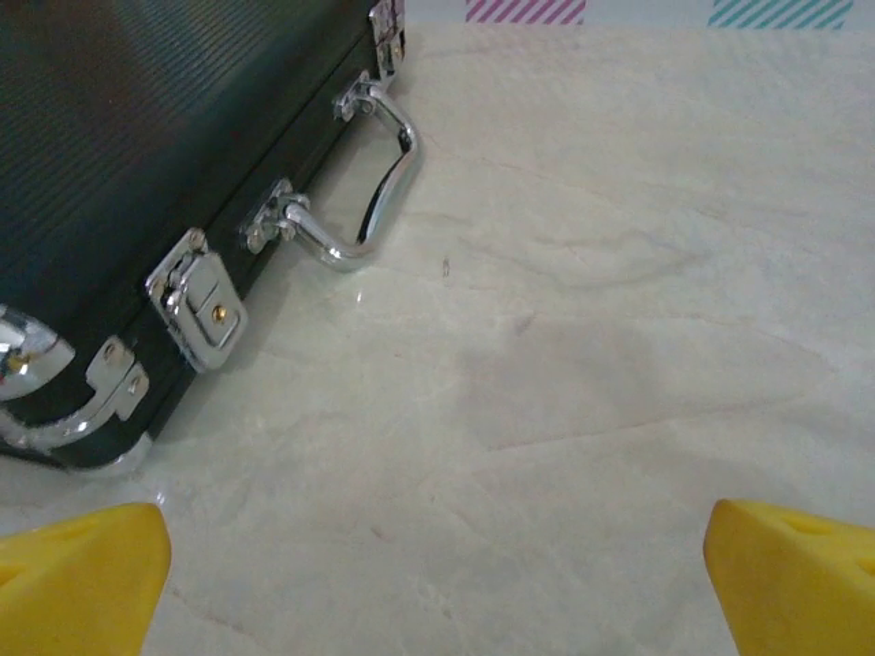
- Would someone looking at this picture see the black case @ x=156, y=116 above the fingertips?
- yes
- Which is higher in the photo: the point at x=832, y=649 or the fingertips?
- the fingertips
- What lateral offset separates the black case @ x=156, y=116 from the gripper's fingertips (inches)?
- 3 inches left
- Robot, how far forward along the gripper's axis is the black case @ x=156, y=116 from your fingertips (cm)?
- 12 centimetres
